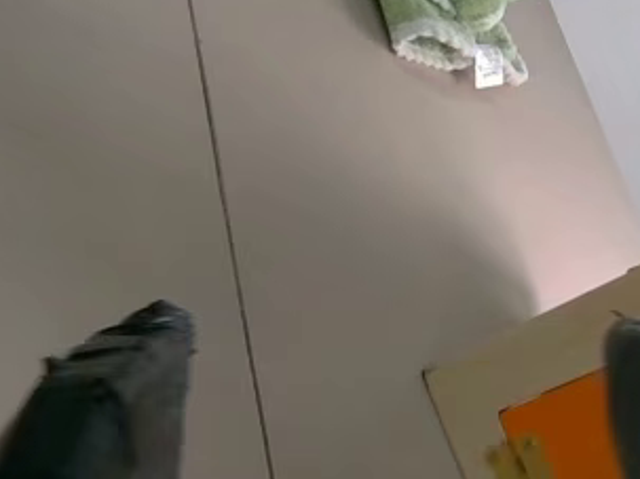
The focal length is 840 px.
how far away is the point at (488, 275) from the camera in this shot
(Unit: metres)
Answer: 0.385 metres.
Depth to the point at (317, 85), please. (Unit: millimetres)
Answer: 358 millimetres.
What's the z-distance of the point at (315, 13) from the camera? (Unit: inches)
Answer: 15.2 inches.
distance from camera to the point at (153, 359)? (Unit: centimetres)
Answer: 8.7 centimetres.
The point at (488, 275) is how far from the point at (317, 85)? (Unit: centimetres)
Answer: 11.7 centimetres.
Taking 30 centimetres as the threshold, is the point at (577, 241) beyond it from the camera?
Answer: Yes.
